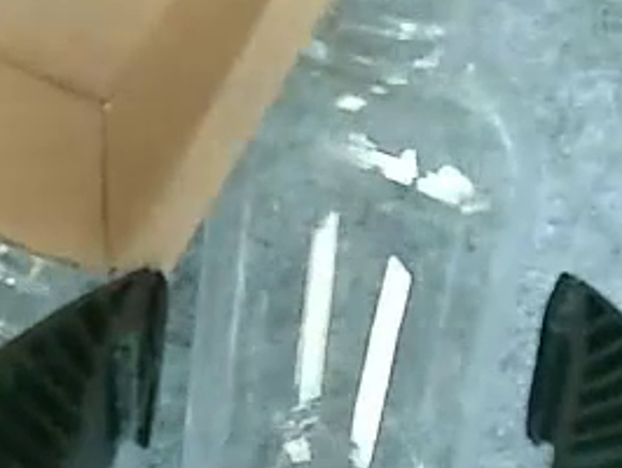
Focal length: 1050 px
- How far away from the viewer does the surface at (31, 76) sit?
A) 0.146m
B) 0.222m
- A
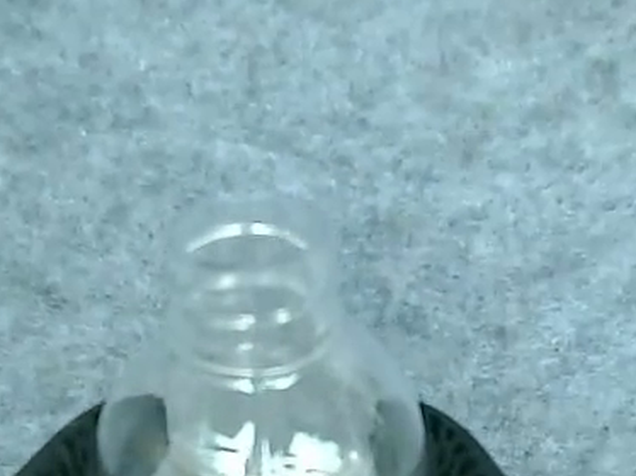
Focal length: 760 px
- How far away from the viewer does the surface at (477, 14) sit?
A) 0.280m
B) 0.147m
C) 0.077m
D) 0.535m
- B
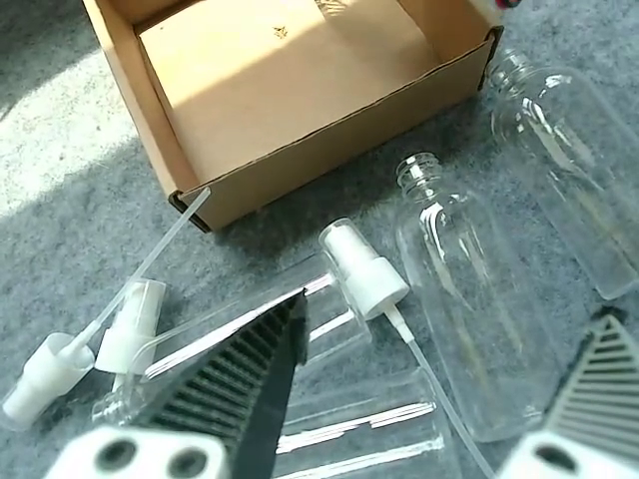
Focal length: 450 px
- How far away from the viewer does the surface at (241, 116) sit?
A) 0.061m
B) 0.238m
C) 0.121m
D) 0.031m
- B
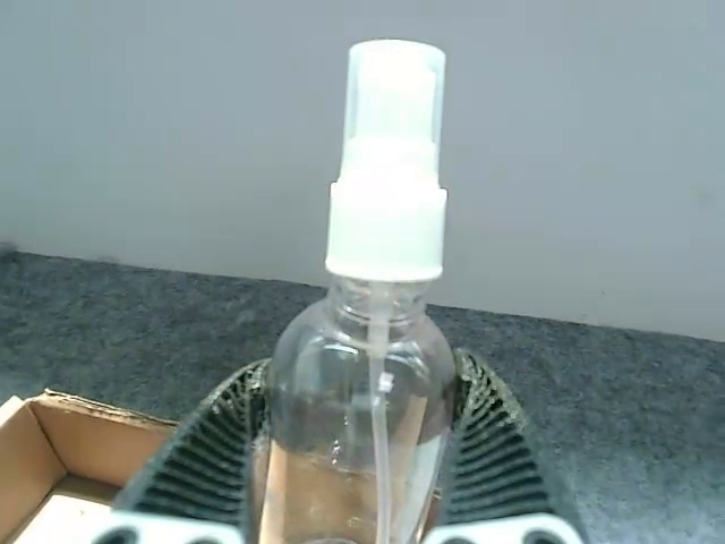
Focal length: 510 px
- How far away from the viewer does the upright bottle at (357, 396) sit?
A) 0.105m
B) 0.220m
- A
